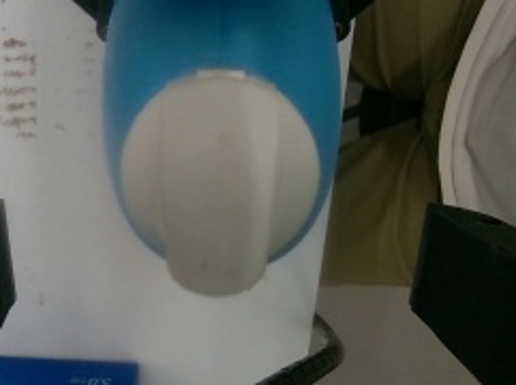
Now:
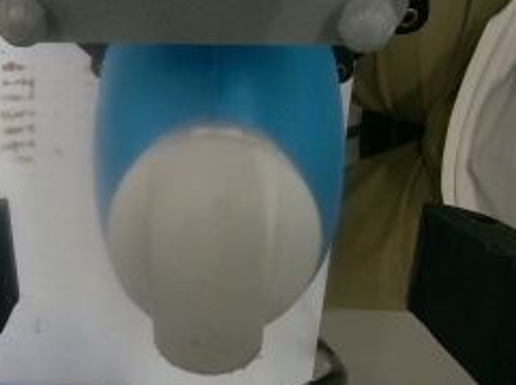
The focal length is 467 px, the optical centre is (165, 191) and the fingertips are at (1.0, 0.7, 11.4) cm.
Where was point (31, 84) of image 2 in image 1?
[32, 60]
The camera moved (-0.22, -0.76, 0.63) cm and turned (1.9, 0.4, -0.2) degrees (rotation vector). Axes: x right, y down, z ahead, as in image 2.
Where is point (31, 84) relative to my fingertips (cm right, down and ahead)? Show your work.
Same point in image 1: (32, 60)
Lens distortion: small
Corrected for the turn = (32, 60) rotated by (-1.9, -0.4, 0.2) degrees = (30, 76)
Disparity in y = 76 − 84 = -8 px, too small to triangulate
Estimated depth ≈ 33.2 cm
Right of the camera = (x − centre x) × depth ÷ focal length = (31 − 165) × 33.2 ÷ 467 = -9.5 cm
Down from the camera = (y − centre y) × depth ÷ focal length = (84 − 191) × 33.2 ÷ 467 = -7.6 cm
From the fingertips = (right, down, depth) − fingertips = (-9.5, -7.6, 33.2) − (1.0, 0.7, 11.4) = (-10.5, -8.3, 21.8) cm
Between the fingers? no
